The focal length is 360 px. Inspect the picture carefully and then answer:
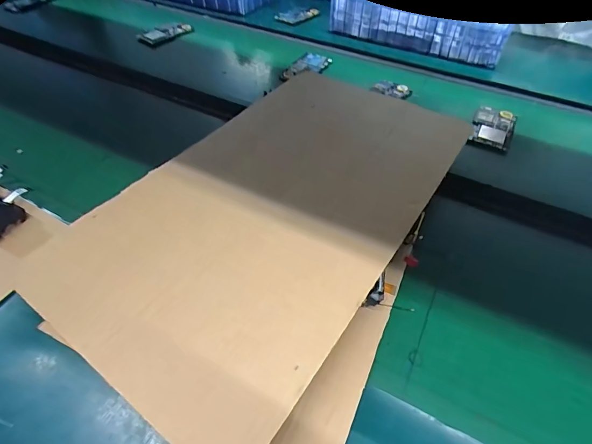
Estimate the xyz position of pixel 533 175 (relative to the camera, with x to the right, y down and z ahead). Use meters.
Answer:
(0.362, -0.070, 0.548)

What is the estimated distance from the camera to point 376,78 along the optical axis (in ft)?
2.305

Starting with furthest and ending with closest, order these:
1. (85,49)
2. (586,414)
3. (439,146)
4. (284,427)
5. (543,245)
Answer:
(85,49), (543,245), (439,146), (586,414), (284,427)

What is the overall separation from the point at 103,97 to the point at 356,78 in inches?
23.02

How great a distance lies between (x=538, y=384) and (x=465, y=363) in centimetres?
6.7

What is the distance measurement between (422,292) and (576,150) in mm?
398

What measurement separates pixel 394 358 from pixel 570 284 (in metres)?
0.332

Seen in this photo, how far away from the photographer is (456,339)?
36.6 centimetres

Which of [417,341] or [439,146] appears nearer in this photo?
[417,341]

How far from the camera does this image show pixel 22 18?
749 mm

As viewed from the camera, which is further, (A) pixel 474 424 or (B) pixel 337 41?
(B) pixel 337 41

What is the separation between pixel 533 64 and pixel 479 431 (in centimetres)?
93.3

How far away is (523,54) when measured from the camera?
891 millimetres

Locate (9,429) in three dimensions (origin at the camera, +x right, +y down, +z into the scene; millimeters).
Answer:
(-247, 179, 309)

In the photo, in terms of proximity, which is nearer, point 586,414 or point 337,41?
point 586,414

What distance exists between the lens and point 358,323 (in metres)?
0.359

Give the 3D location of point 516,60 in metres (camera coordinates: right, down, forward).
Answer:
(0.554, -0.407, 0.901)

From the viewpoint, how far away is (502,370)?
1.137 feet

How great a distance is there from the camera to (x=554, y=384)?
34.1cm

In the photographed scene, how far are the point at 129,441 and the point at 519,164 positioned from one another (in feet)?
2.019

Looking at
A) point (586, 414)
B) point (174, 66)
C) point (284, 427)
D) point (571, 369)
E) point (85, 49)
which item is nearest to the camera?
point (284, 427)

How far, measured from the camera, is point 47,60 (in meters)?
0.704

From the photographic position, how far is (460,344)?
363mm
